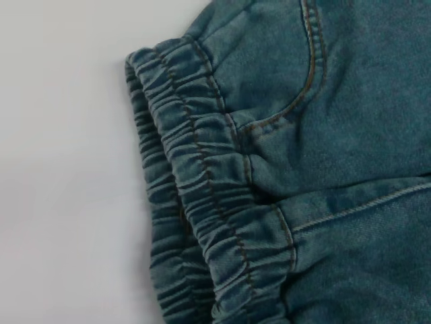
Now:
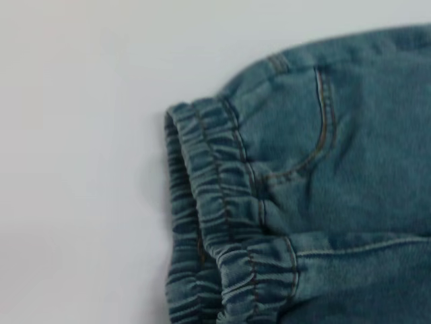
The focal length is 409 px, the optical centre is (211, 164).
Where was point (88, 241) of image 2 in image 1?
[53, 131]
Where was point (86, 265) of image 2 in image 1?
[53, 156]
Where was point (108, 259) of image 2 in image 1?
[76, 150]
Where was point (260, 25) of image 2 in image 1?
out of view
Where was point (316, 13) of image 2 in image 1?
out of view
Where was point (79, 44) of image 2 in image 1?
out of view
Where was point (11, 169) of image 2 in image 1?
out of view
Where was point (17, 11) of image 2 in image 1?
out of view
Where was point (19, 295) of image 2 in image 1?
out of view
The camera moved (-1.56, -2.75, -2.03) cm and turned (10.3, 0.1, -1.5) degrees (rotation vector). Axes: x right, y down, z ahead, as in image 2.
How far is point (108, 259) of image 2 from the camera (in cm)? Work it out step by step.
Match in image 1: (76, 150)
Lens distortion: small
With the camera's turn undone = (76, 150) rotated by (-10.3, -0.1, 1.5) degrees = (73, 220)
Shift in y = 220 - 259 = -39 px
Pixels from centre = 220 - 164 = 56 px
Depth = (focal length * move down - pixels from centre * move ahead) / shift = (409 * (-2.75) - 56 * (-2.03)) / (-39) = (-1124.75 - (-113.68)) / (-39) = -1011.07 / (-39) = 25.9 cm
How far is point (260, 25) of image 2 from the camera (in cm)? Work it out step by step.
Match in image 1: out of view, so can't triangulate
Estimated depth ~ 35.9 cm
